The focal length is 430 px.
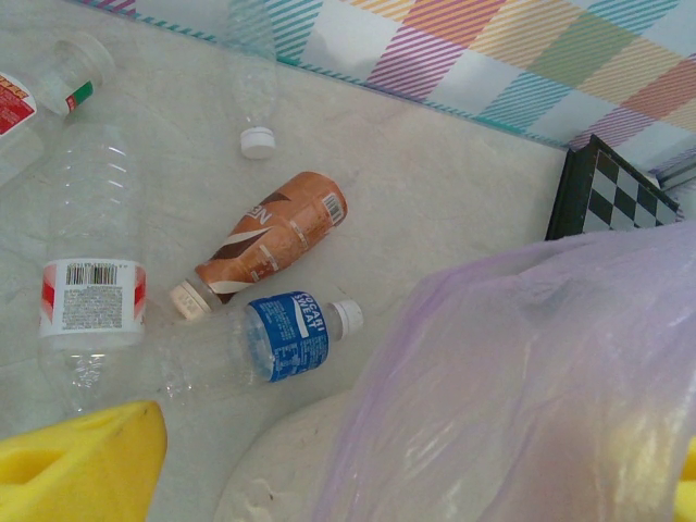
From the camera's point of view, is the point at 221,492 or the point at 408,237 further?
the point at 408,237

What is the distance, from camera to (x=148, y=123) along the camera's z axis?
387 mm

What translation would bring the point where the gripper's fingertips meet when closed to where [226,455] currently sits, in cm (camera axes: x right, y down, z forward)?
(-8.8, 11.1, 23.0)

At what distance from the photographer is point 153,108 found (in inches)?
15.53

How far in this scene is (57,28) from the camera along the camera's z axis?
1.257 ft

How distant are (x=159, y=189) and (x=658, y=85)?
2.064 ft

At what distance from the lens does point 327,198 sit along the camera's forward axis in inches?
14.18

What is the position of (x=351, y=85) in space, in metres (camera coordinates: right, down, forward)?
(0.012, -0.210, 0.506)

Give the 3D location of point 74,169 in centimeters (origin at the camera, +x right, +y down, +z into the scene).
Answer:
(-22.0, -7.7, 34.8)

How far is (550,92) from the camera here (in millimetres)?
562

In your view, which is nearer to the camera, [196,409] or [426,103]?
[196,409]

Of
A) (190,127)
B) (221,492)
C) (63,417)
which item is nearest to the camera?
(63,417)

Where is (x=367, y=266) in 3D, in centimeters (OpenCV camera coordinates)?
(2.5, 0.5, 42.9)

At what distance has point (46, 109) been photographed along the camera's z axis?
1.162ft

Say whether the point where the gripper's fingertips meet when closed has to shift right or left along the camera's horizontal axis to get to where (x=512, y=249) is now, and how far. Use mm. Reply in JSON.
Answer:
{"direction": "right", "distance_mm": 209}

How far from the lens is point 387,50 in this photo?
1.608 feet

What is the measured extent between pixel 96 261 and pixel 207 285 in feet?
0.258

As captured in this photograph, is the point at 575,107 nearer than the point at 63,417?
No

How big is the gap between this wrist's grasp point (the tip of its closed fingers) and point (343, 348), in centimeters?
30.0

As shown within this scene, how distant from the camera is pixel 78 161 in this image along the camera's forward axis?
351 millimetres

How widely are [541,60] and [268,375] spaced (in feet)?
1.583

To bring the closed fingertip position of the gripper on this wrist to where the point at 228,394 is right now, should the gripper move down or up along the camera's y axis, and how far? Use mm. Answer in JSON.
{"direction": "down", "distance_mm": 69}

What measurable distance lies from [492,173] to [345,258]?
0.844 feet

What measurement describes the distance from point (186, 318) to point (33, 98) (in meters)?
0.186

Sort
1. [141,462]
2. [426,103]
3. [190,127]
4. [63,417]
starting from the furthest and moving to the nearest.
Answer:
[426,103] → [190,127] → [63,417] → [141,462]

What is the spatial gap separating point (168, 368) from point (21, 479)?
0.271 meters

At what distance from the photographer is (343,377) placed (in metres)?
0.380
